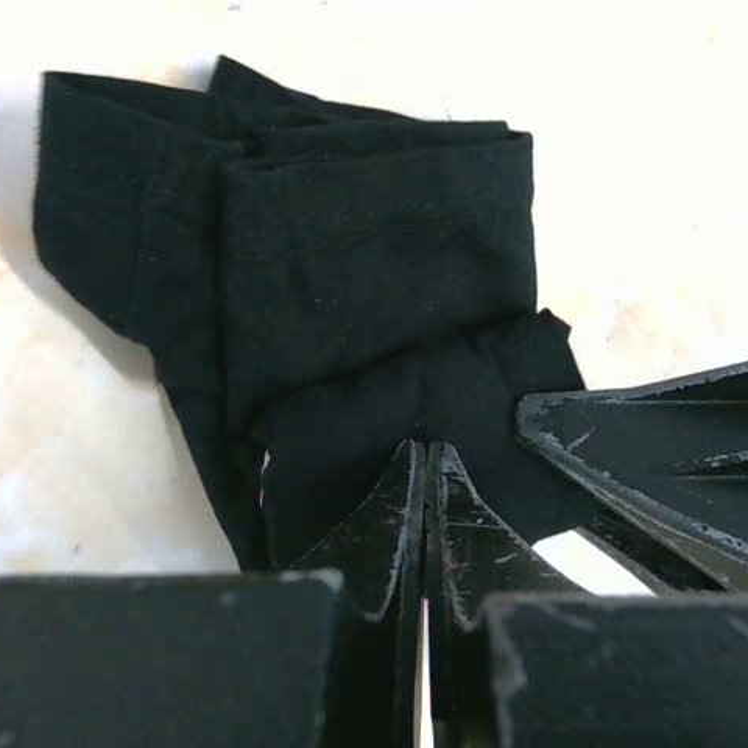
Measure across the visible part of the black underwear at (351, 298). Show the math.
Physical size ≈ 9.9 cm
Edge pixels: (108, 326), (535, 277)
Size in pixels = √((535 − 108)² + (326 − 277)²) = 430 px
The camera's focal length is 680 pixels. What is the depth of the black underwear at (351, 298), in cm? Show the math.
Distance from the camera = focal length × physical size / size in pixels = 680 × 9.9 / 430 = 15.7 cm
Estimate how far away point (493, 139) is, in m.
0.160
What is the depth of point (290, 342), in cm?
14.0
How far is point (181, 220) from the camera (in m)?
0.129
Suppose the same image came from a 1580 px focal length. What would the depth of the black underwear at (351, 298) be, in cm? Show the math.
Distance from the camera = focal length × physical size / size in pixels = 1580 × 9.9 / 430 = 36.4 cm
